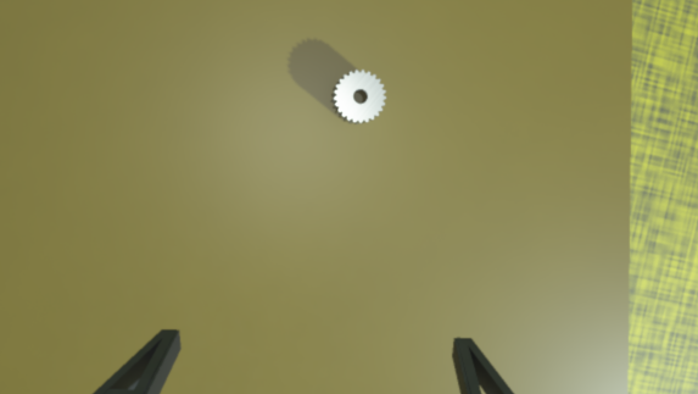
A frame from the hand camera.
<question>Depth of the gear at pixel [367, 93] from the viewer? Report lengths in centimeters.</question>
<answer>29.9</answer>
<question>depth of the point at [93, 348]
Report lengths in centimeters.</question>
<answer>30.8</answer>
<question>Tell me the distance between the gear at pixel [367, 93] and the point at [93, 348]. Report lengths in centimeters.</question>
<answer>19.4</answer>
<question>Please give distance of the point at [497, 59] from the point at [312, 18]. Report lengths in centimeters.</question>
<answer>10.5</answer>
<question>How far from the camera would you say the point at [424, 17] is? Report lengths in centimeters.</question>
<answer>31.8</answer>
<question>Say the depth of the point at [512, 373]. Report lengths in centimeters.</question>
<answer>34.1</answer>
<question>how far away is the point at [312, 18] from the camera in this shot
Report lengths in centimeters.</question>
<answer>31.0</answer>
